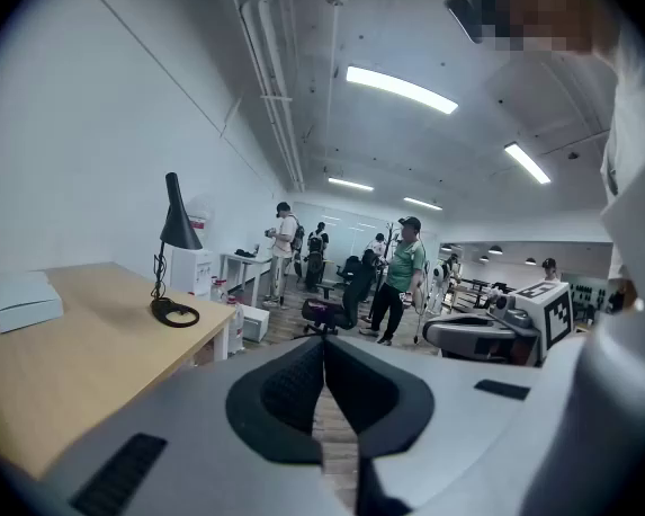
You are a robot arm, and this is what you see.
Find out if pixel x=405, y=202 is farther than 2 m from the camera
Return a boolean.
True

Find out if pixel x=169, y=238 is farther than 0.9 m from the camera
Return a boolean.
False

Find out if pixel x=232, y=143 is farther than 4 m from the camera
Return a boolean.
False

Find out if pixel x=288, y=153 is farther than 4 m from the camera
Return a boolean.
False

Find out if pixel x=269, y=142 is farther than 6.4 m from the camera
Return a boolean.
False

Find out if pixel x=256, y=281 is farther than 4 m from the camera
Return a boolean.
False

